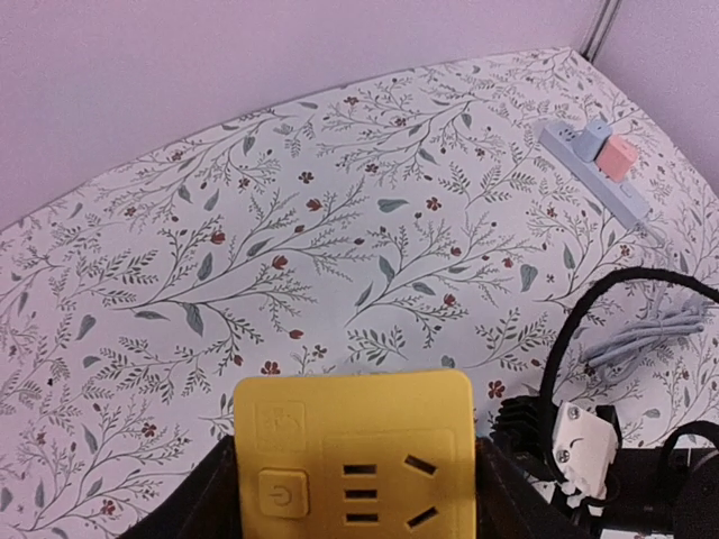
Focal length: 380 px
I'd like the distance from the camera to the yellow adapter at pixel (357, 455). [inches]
approximately 3.2 in
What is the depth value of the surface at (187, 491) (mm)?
approximately 65 mm
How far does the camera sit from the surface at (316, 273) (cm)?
approximately 36.1 cm
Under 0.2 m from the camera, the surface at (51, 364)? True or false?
false
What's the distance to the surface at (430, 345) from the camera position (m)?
approximately 0.330 m
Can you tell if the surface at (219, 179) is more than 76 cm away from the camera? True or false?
false
